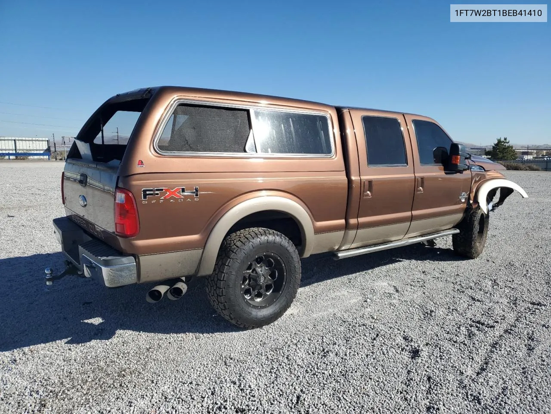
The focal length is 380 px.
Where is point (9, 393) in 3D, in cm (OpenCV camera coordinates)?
(-166, 116, 238)

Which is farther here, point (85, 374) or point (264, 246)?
point (264, 246)

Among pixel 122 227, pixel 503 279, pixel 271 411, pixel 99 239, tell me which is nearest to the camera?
pixel 271 411

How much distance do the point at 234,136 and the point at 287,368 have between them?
186cm

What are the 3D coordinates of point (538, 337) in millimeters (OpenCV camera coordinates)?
(2168, 1078, 3141)

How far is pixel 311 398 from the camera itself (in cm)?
237

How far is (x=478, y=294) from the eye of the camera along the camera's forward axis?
4.07 meters

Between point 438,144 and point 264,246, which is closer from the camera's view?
point 264,246

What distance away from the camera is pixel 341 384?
8.19ft

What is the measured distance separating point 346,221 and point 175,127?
1.93 metres

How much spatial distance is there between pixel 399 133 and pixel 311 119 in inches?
51.5

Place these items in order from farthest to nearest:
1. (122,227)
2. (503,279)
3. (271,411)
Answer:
(503,279) → (122,227) → (271,411)

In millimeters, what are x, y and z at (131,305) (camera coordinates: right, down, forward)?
(-1407, 958, 3709)

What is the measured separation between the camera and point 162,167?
279cm

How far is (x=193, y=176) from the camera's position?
9.54 ft

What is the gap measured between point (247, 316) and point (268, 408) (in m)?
0.97

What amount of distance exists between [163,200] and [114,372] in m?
1.23

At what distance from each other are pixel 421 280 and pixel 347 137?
1.96m

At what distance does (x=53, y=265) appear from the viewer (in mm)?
4719

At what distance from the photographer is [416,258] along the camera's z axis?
214 inches

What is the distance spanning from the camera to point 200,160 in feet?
9.76

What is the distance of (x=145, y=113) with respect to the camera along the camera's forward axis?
9.31ft

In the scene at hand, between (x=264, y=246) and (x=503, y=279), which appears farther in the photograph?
(x=503, y=279)
